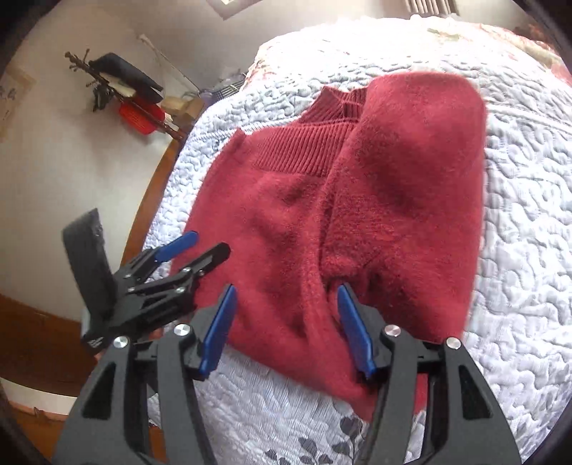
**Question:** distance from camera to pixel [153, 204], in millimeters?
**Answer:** Around 1958 mm

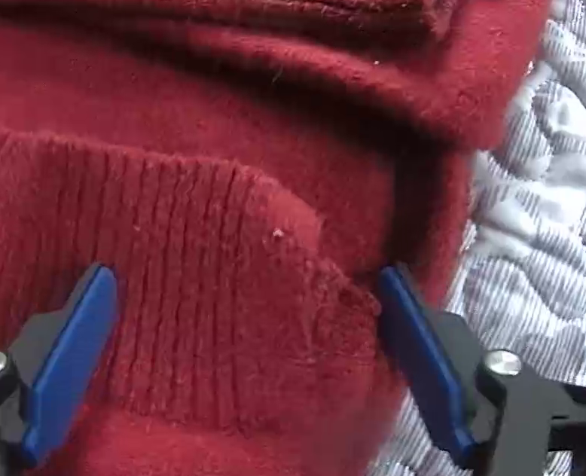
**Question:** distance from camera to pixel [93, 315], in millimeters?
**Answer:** Around 98 mm

